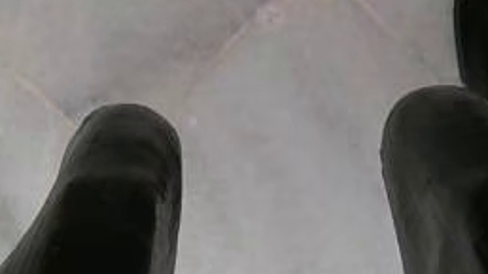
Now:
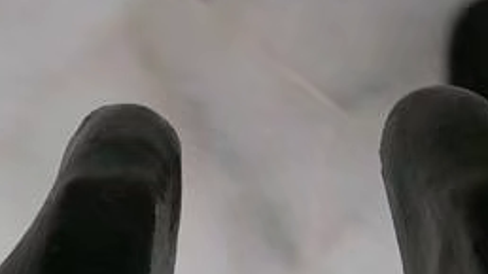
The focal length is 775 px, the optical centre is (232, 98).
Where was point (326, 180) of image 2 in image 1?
[52, 180]
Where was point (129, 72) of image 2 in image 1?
out of view
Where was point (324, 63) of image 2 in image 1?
[51, 72]
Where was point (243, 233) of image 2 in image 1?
out of view
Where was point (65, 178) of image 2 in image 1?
on the gripper
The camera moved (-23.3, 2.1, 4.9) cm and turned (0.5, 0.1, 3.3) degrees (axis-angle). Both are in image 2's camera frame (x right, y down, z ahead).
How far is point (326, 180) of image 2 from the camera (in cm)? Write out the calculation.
Match in image 1: (52, 180)
Lens distortion: small
Corrected for the turn = (52, 180) rotated by (-0.5, -0.1, -3.3) degrees = (56, 197)
Shift in x = 56 - 326 = -270 px
Pixels from centre = 56 - 232 = -176 px
Depth = (focal length * move right - pixels from centre * move ahead) / shift = (775 * (-23.3) - (-176) * 4.9) / (-270) = (-18057.5 - (-862.4)) / (-270) = -17195.1 / (-270) = 63.7 cm
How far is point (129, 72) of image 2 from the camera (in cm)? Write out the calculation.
Match in image 1: out of view, so can't triangulate
Depth ~ 64.6 cm
